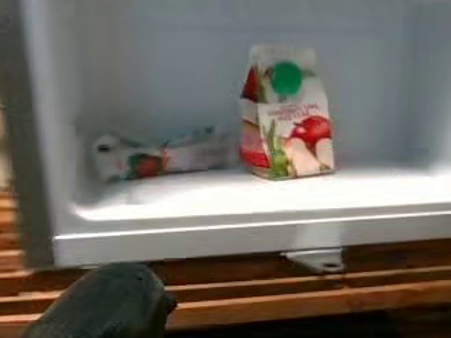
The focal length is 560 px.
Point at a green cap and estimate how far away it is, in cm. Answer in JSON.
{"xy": [286, 72], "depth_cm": 51.3}
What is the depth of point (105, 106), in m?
0.555
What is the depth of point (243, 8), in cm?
55.9
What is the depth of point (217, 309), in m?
0.361
